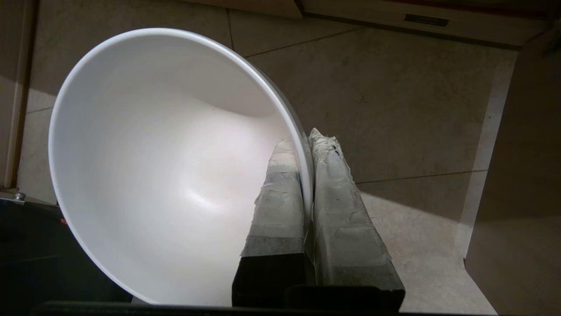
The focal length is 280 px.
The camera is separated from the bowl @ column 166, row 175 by 16.3 cm.
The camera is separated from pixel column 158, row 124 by 15.5 cm.
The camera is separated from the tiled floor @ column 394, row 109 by 61.5 cm.
